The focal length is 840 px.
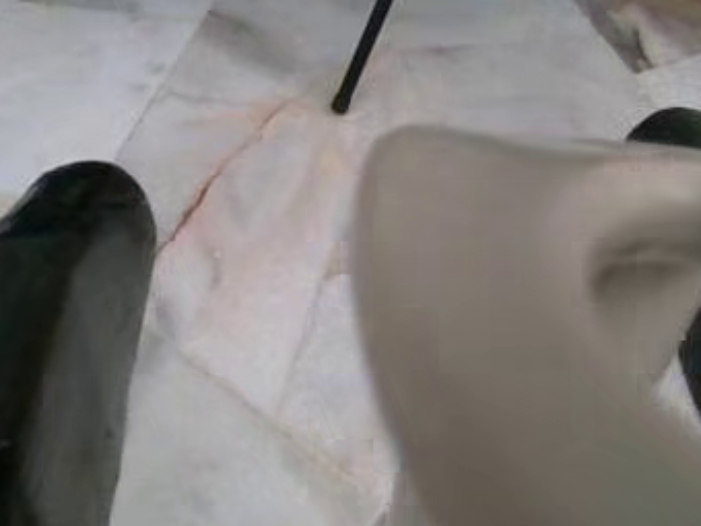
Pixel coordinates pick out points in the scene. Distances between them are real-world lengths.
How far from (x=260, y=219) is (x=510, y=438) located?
93.5 centimetres

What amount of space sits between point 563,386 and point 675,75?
4.042ft

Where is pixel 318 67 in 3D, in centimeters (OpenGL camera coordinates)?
(-4.6, 28.0, -116.7)

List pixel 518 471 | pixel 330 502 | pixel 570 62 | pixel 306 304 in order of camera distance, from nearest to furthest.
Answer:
pixel 518 471, pixel 330 502, pixel 306 304, pixel 570 62

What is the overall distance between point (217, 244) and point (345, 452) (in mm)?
293

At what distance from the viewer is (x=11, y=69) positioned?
1.148m

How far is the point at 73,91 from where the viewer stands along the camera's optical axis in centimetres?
112.4

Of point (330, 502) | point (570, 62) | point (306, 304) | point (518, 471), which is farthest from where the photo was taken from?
point (570, 62)

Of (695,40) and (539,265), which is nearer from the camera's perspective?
(539,265)

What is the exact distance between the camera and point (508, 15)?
125.4cm

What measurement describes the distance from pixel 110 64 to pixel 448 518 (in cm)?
118.3

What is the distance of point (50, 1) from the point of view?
1.247 m

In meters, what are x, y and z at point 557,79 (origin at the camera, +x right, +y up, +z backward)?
(0.291, 0.260, -1.169)

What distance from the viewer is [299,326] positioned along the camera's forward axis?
2.978ft

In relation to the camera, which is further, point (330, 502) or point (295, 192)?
point (295, 192)

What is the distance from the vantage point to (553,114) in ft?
3.688

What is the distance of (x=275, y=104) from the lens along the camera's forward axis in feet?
3.663

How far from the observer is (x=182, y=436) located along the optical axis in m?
0.826

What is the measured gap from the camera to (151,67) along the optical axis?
1.158 meters

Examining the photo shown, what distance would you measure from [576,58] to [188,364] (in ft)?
2.346

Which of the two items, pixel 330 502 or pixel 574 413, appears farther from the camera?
pixel 330 502

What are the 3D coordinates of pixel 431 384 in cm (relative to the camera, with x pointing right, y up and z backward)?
(0.7, -1.1, -7.5)

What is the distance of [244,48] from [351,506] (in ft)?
2.251
